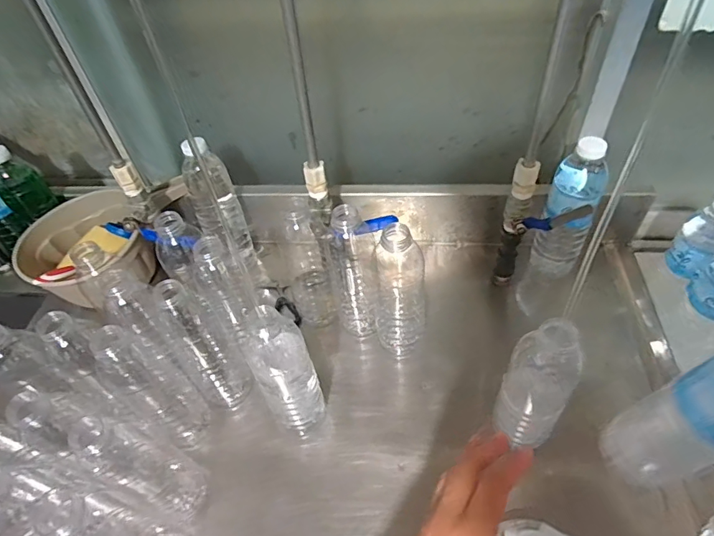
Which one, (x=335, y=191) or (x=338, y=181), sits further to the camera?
(x=338, y=181)

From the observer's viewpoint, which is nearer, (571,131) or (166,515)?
(166,515)

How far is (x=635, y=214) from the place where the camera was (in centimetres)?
69.6

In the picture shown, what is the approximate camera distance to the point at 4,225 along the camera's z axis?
745 mm

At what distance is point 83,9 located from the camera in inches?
25.62

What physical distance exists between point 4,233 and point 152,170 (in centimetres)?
24.7

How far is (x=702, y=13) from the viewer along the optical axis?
50.7cm

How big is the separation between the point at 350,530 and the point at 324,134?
1.793 ft

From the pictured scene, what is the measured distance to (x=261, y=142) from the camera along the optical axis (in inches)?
29.32

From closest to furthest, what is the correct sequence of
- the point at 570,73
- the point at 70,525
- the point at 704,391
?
the point at 704,391
the point at 70,525
the point at 570,73

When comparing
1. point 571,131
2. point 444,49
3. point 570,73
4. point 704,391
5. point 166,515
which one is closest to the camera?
point 704,391

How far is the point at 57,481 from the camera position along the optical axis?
0.439 metres

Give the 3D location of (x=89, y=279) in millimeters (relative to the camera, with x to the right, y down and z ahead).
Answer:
(-291, 13, 510)

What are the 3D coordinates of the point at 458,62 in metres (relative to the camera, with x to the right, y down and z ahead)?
(0.175, -0.355, 0.808)

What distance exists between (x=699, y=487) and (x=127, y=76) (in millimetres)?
904

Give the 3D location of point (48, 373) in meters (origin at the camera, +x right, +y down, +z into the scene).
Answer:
(-0.334, 0.114, 0.508)

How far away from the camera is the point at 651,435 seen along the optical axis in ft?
1.722

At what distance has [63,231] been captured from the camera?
722mm

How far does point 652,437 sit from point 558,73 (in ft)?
1.458

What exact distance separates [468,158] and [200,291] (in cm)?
45.1

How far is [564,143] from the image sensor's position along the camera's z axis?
67.3 cm

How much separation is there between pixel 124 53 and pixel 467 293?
61.4cm

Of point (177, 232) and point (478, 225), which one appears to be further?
point (478, 225)
